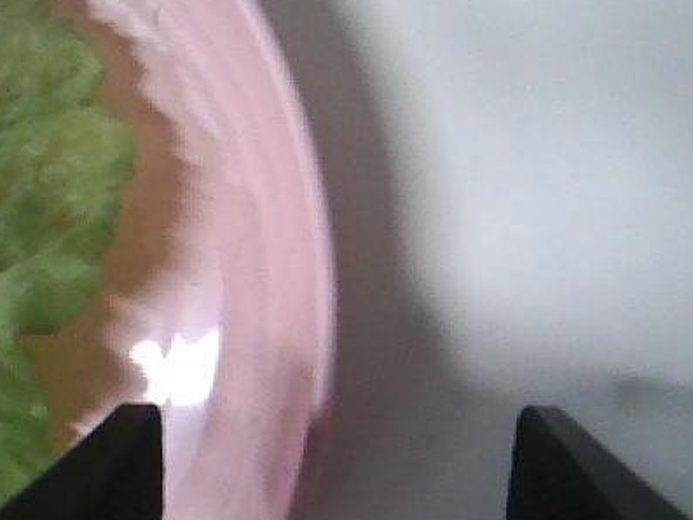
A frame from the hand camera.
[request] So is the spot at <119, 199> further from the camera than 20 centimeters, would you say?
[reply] No
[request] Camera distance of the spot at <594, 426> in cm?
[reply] 14.5 centimeters
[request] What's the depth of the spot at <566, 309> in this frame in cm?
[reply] 14.7 centimeters
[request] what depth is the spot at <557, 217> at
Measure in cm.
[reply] 14.8 centimeters
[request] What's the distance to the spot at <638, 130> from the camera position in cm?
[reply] 14.5 centimeters
